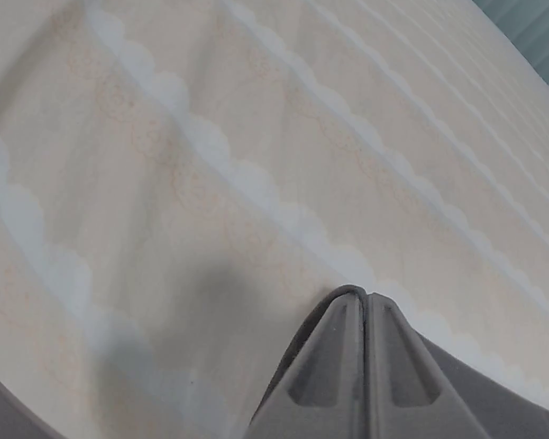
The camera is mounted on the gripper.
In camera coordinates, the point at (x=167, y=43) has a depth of 12.2 cm.
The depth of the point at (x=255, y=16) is 14.9 cm.
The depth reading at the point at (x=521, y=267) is 16.0 cm.
